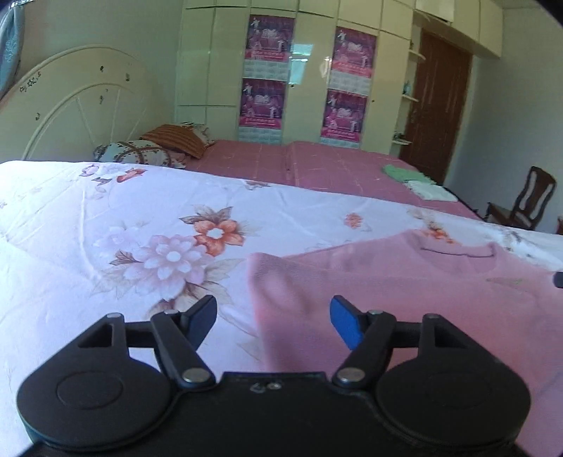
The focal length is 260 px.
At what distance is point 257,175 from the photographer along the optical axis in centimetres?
123.6

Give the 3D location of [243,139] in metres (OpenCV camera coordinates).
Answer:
(-0.282, -0.889, 2.220)

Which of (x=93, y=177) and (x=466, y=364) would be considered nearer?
(x=466, y=364)

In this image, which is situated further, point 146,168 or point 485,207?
point 485,207

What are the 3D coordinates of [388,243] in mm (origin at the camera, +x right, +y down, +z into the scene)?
(128, 4, 278)

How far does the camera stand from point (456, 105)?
91.80 inches

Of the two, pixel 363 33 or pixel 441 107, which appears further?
pixel 441 107

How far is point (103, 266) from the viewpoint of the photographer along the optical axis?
0.198m

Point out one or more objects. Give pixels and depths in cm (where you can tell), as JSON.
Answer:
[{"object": "chair", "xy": [524, 200]}, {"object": "floral quilt", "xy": [123, 229], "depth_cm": 24.6}, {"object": "pink bed", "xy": [317, 165], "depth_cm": 131.7}, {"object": "pink knit sweater", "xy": [405, 281], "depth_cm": 22.5}]

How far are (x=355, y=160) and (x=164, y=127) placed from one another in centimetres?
118.4

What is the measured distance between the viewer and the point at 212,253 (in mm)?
238

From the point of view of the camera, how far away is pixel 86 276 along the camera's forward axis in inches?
7.27

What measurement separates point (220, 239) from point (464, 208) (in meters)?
1.349

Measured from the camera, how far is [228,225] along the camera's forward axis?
27.9cm

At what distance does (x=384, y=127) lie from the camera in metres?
2.171

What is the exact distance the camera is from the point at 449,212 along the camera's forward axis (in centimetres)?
103.6

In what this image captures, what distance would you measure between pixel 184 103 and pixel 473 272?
2.398m

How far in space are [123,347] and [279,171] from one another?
4.307 feet
